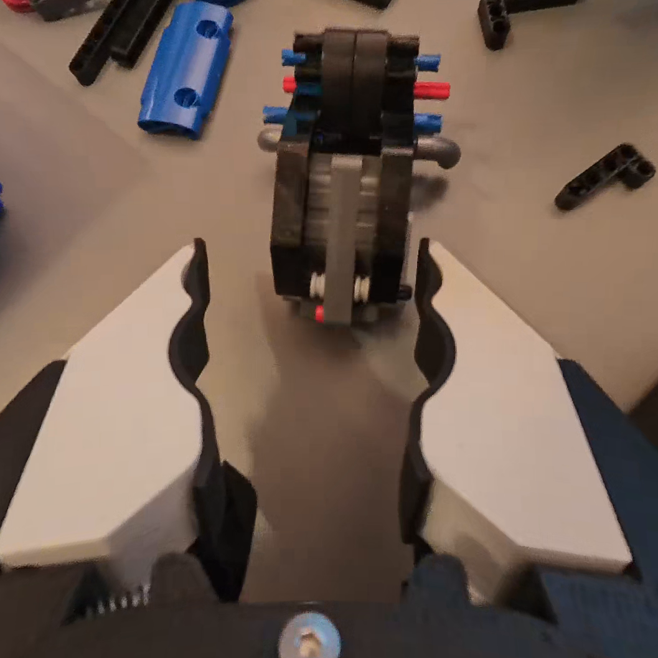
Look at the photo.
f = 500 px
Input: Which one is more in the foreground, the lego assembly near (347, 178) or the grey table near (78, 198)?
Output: The lego assembly.
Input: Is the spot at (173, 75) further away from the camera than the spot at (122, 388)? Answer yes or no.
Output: Yes.
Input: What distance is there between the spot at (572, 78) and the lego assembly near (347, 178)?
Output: 0.12 m.
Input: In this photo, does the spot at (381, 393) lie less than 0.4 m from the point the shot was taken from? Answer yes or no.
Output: Yes.
